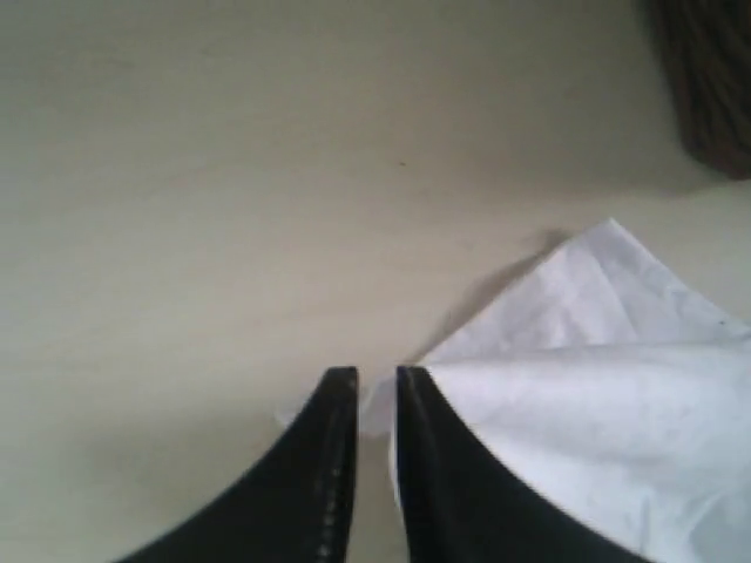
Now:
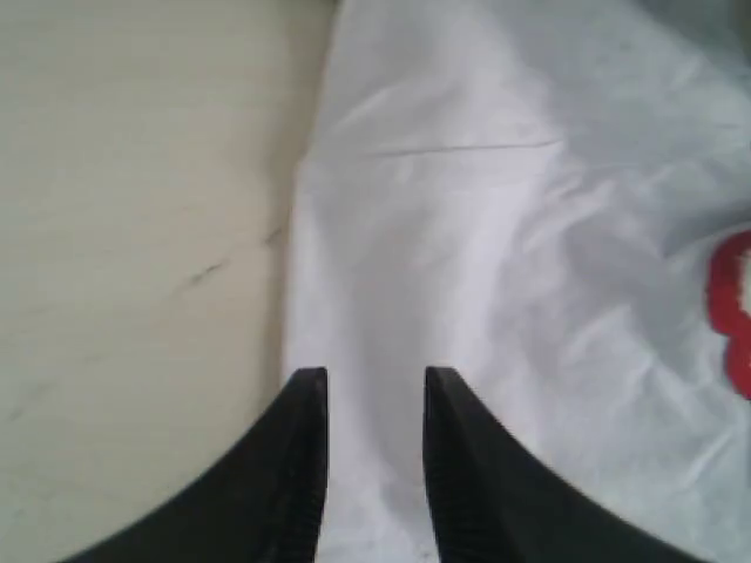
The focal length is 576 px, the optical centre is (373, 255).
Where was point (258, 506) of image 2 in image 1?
on the gripper
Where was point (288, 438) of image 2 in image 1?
on the gripper
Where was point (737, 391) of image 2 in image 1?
out of view
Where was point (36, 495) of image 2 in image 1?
out of view
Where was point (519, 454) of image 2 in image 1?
on the gripper
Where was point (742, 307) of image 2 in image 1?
out of view
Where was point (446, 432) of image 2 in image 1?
on the gripper
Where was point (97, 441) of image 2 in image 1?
out of view
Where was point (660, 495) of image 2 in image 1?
out of view
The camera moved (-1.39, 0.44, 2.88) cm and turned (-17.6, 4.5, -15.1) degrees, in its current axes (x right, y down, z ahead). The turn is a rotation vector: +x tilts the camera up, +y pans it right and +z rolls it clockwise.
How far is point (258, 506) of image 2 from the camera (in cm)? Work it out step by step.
Same point in image 1: it moves with the camera, so can't triangulate
Depth ≈ 6.9 cm
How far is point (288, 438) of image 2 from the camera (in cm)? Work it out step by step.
Same point in image 1: it moves with the camera, so can't triangulate
Depth ≈ 8.6 cm
